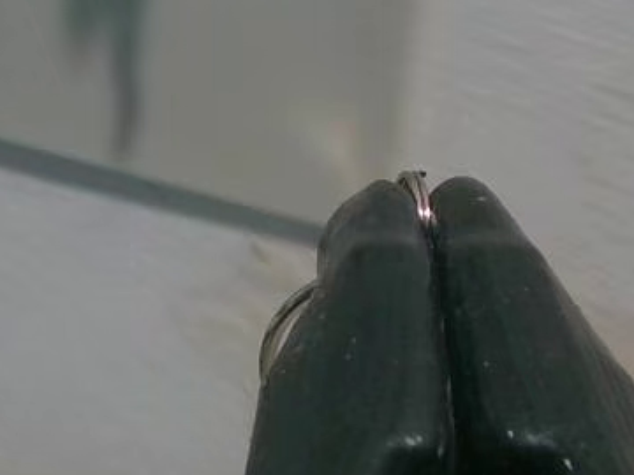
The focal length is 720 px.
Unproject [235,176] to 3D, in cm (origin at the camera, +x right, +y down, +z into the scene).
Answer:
(-2.2, -1.7, 19.4)

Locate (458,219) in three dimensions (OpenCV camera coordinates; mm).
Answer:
(17, -2, 83)

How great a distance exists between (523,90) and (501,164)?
0.061ft

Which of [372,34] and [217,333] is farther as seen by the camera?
[217,333]

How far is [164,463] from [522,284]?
0.720ft

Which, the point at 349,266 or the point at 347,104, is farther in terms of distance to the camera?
the point at 347,104

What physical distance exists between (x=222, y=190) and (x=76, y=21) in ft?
0.196

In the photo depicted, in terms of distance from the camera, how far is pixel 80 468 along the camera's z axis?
0.937 feet

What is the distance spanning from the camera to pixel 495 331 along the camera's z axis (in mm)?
65

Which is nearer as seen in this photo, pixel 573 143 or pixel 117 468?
pixel 573 143

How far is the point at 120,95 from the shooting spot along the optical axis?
196 mm

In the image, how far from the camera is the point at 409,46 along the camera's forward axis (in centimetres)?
15.9

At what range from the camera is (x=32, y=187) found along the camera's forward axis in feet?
0.752

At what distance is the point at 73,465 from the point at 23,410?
0.092ft

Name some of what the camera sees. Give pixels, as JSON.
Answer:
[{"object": "thin metal key ring", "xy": [412, 180]}]

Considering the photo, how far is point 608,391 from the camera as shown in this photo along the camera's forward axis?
63 mm

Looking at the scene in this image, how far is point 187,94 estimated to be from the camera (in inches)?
7.34

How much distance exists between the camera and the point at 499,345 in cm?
6.4
